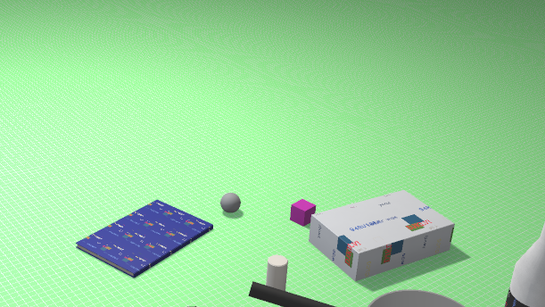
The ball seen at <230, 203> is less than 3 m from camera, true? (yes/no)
yes
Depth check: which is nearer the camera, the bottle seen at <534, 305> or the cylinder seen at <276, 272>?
the bottle
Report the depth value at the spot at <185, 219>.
1.45 m
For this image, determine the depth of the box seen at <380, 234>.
1.35 m
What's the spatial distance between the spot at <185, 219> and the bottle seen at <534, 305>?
0.68 m
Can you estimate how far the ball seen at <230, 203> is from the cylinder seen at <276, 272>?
0.27 m
